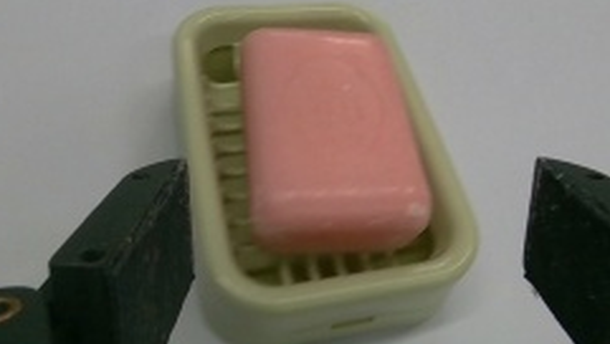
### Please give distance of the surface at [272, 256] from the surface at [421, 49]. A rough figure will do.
6 in

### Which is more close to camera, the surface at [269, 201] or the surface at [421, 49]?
The surface at [269, 201]

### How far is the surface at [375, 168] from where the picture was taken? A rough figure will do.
7 in

